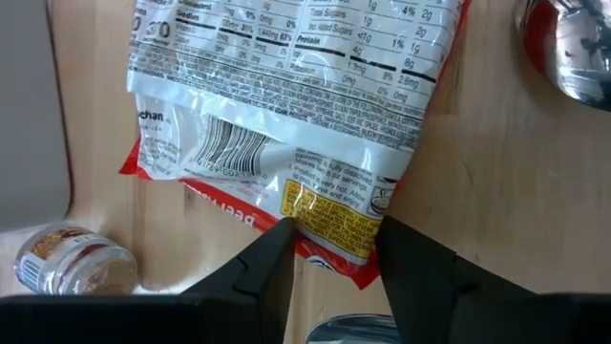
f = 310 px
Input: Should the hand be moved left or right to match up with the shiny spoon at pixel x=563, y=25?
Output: Right, I think.
